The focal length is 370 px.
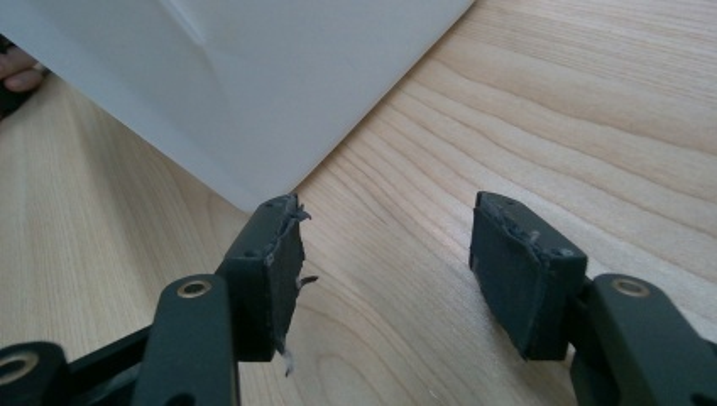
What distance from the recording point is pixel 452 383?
0.094 m

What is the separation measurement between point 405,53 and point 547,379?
0.402 feet

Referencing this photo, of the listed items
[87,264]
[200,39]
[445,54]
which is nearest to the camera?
[200,39]

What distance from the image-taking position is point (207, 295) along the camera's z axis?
6.4cm

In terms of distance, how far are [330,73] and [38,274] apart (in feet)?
0.614

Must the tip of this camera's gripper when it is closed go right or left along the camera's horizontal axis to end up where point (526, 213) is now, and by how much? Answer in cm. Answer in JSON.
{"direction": "right", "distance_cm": 2.8}

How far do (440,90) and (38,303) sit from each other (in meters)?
0.213

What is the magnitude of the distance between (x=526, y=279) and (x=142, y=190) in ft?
0.628

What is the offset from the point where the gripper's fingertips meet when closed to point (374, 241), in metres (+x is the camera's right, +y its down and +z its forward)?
(-0.003, 0.006, 0.012)

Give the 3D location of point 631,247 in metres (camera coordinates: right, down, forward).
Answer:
(0.070, 0.012, 0.094)

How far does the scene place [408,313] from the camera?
10.7cm

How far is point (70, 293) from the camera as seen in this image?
172 millimetres

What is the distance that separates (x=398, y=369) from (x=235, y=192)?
0.081m

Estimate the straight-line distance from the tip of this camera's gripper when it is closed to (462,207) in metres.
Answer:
0.026

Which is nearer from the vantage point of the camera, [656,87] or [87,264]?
[656,87]

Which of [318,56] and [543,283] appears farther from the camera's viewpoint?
[318,56]

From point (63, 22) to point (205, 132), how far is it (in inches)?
1.62

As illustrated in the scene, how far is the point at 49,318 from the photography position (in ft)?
0.551

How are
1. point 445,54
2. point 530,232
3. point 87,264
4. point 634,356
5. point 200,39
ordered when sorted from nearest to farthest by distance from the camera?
point 634,356 → point 530,232 → point 200,39 → point 445,54 → point 87,264

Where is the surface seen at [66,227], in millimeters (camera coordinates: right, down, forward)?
(-162, 14, 202)

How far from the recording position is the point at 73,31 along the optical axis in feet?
0.261

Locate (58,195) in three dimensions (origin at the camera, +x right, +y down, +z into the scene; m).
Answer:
(-0.184, -0.004, 0.224)

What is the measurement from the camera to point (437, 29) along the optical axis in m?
0.154

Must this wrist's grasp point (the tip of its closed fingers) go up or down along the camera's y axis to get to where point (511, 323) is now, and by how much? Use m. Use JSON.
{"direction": "down", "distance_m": 0.018}

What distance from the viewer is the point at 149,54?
0.294 feet

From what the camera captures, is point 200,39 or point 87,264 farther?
point 87,264

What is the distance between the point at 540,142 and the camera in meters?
0.119
